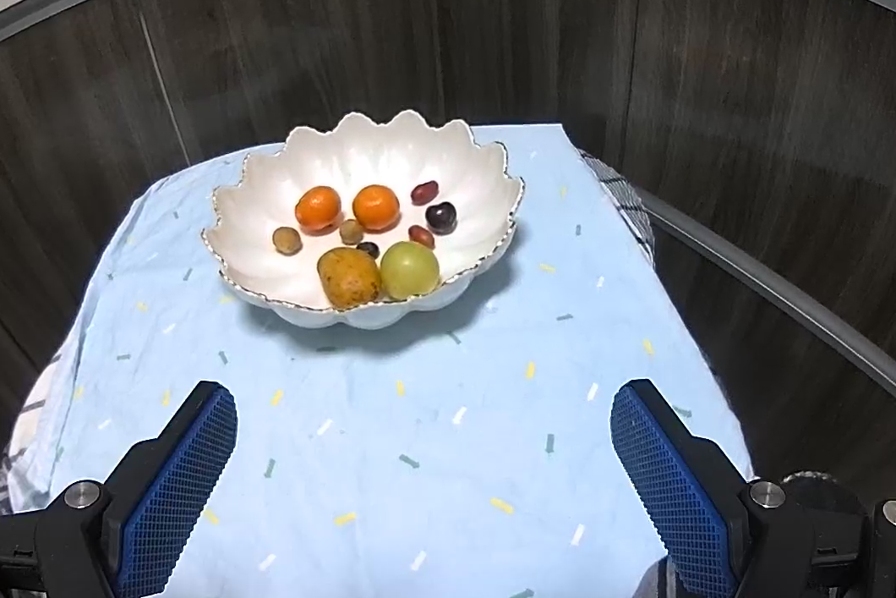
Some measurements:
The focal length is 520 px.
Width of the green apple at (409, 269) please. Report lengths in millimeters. roughly 47 millimeters
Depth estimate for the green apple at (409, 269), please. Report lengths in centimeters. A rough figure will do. roughly 41 centimeters
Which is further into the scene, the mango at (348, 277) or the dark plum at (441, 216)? the dark plum
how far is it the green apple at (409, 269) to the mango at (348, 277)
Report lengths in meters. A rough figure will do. roughly 0.05 meters
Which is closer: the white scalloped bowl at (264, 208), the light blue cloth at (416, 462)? the light blue cloth
